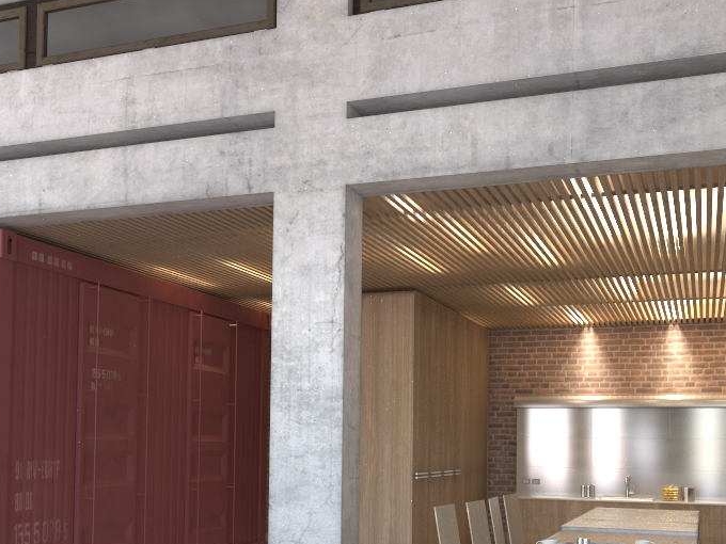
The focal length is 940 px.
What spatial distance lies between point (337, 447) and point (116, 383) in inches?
135

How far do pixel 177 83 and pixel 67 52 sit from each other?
113 centimetres

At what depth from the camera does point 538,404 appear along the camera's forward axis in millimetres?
12826

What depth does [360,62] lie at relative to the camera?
6474 mm

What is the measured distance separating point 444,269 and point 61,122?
3866 millimetres

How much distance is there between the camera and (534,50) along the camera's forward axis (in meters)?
6.07

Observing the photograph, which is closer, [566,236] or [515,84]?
[515,84]

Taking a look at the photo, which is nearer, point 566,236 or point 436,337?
point 566,236

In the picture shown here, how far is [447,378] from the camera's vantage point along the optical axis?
37.5 feet

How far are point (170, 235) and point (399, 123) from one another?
8.38 feet

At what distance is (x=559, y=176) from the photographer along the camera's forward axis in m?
6.14

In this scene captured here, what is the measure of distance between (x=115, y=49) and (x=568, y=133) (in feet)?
11.5

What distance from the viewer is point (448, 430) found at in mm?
11381

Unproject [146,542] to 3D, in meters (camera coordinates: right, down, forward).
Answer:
(-2.16, 2.68, 9.01)

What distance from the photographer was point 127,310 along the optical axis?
353 inches

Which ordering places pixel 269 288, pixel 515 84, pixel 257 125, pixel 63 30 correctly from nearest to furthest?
pixel 515 84, pixel 257 125, pixel 63 30, pixel 269 288

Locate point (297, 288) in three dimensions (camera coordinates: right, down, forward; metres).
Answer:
(-0.44, 0.12, 6.35)

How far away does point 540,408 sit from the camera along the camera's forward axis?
13012 millimetres

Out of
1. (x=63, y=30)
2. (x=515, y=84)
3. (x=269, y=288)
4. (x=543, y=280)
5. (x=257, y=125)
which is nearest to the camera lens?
(x=515, y=84)

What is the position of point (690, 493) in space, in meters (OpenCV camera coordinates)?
(4.23, 2.85, 11.89)

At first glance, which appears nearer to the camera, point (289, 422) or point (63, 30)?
point (289, 422)

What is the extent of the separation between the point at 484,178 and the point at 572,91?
0.74 metres

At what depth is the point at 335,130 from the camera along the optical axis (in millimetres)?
6451
